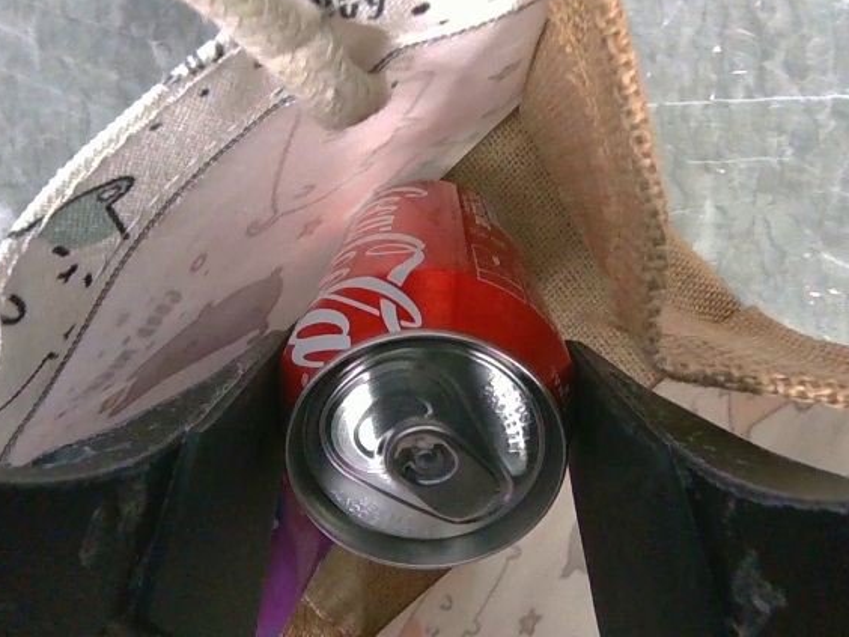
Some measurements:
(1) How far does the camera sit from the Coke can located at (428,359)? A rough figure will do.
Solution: Approximately 11 cm
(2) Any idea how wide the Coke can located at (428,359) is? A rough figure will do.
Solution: Approximately 6 cm
